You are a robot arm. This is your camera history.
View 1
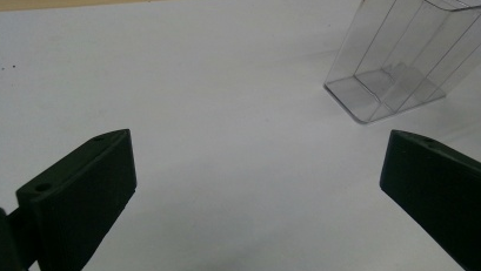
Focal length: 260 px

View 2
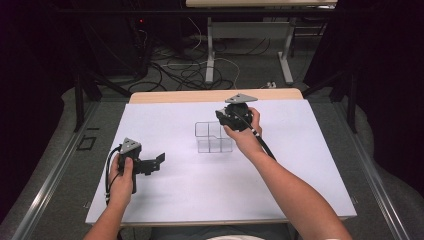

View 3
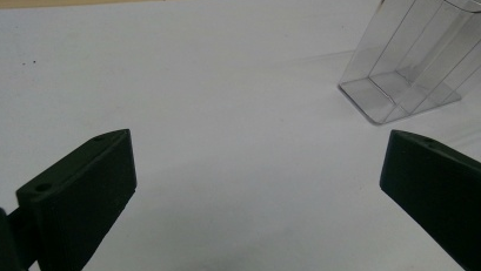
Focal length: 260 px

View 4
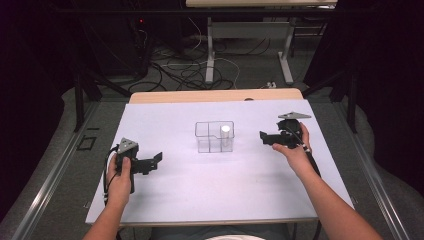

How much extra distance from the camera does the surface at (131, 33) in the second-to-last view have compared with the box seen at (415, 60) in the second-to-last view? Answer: The distance from the camera to the surface at (131, 33) in the second-to-last view exceeds that to the box seen at (415, 60) in the second-to-last view by 3.3 in.
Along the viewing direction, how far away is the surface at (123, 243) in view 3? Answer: From where the picture was taken, the surface at (123, 243) in view 3 is about 5.6 in away.
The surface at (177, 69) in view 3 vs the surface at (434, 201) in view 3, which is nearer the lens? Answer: In the depth comparison of the surface at (177, 69) in view 3 and the surface at (434, 201) in view 3, the closer one is the surface at (434, 201) in view 3.
